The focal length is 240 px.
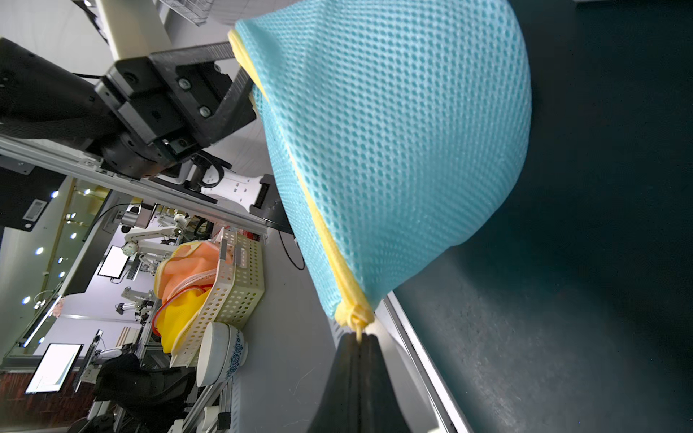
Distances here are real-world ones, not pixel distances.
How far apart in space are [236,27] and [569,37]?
1.116 feet

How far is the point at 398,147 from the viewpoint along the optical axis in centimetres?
8.9

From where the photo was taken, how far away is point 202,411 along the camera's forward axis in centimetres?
61.4

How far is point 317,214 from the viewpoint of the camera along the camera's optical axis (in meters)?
0.083

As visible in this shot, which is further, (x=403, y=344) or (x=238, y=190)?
(x=238, y=190)

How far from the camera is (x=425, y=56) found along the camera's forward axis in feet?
0.307

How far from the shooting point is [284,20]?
106mm

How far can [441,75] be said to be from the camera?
3.70 inches

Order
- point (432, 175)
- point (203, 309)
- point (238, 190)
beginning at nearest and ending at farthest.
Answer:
point (432, 175) < point (238, 190) < point (203, 309)

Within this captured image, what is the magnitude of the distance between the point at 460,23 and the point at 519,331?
219 mm

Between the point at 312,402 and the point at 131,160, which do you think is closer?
the point at 131,160

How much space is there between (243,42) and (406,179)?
82mm

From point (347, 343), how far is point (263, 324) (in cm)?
54.5

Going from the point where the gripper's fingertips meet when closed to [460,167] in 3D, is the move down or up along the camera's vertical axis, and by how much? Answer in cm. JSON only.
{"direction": "up", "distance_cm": 6.7}

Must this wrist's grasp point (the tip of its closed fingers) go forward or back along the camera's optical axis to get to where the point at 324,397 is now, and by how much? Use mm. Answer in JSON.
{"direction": "back", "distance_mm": 30}

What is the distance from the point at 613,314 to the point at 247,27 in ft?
0.895

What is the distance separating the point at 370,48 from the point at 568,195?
220 millimetres

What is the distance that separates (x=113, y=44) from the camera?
169mm

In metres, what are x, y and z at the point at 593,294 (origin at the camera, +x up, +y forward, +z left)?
(-0.058, 0.180, -0.176)

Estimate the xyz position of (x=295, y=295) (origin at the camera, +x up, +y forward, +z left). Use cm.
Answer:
(-16.1, 49.4, 12.2)

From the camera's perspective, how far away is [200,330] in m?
0.606

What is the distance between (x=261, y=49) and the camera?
94mm

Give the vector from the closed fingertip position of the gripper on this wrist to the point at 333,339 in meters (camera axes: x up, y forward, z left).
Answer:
(-0.129, 0.268, 0.033)

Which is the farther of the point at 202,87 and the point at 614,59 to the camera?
the point at 614,59

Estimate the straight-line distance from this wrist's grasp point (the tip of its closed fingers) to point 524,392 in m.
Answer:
0.181

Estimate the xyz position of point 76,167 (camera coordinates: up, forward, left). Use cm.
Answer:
(8.7, 52.4, 60.3)

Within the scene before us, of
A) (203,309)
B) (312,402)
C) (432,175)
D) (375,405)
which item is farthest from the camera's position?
(203,309)
